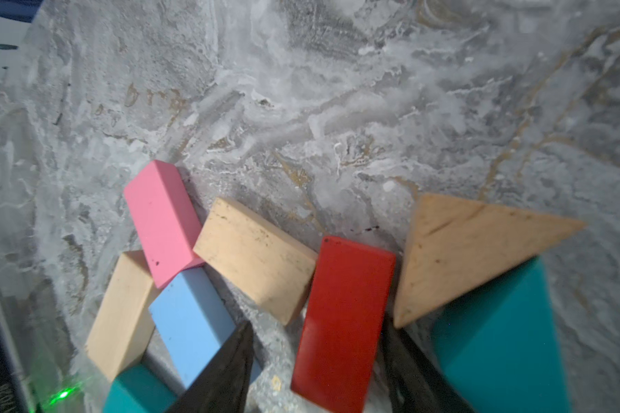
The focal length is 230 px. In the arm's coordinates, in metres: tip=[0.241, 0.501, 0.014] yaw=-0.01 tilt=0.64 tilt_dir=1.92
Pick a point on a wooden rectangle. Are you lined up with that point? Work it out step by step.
Wooden rectangle: pixel (255, 257)
Spot straight below the gripper: (320, 333)
Offset right in the image ≈ -0.024 m
Offset up in the image ≈ 0.030 m
Image right, in the arm's axes = (cos(yaw), sin(yaw)) = (cos(-0.01), sin(-0.01)) = (1.000, -0.010)
Image up, in the arm's axes = (-sin(yaw), cos(yaw)) = (0.010, 1.000)
Move = offset right × image right + offset up × image up = -0.024 × (1.000, -0.010) + 0.030 × (0.010, 1.000) = (-0.024, 0.030) m
Target = tip + move = (0.241, 0.501) + (-0.024, 0.030) = (0.217, 0.531) m
Length of the move = √((-0.024)² + 0.030²) = 0.038 m
Lined up (within 0.02 m)? 0.038 ≥ 0.02, so no
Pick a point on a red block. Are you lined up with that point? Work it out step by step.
Red block: pixel (342, 322)
Spot straight below the gripper: (320, 333)
Offset right in the image ≈ 0.012 m
Offset up in the image ≈ 0.011 m
Image right, in the arm's axes = (cos(yaw), sin(yaw)) = (cos(-0.01), sin(-0.01)) = (1.000, -0.010)
Image up, in the arm's axes = (-sin(yaw), cos(yaw)) = (0.010, 1.000)
Move = offset right × image right + offset up × image up = 0.012 × (1.000, -0.010) + 0.011 × (0.010, 1.000) = (0.012, 0.011) m
Target = tip + move = (0.241, 0.501) + (0.012, 0.011) = (0.253, 0.512) m
Length of the move = √(0.012² + 0.011²) = 0.016 m
Lined up (within 0.02 m)? 0.016 < 0.02, so yes
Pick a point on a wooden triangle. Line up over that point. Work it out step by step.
Wooden triangle: pixel (464, 246)
Spot straight below the gripper: (320, 333)
Offset right in the image ≈ 0.048 m
Offset up in the image ≈ 0.035 m
Image right, in the arm's axes = (cos(yaw), sin(yaw)) = (cos(-0.01), sin(-0.01)) = (1.000, -0.010)
Image up, in the arm's axes = (-sin(yaw), cos(yaw)) = (0.010, 1.000)
Move = offset right × image right + offset up × image up = 0.048 × (1.000, -0.010) + 0.035 × (0.010, 1.000) = (0.048, 0.035) m
Target = tip + move = (0.241, 0.501) + (0.048, 0.035) = (0.289, 0.536) m
Length of the move = √(0.048² + 0.035²) = 0.059 m
Lined up before moving (within 0.02 m)? 0.059 ≥ 0.02, so no
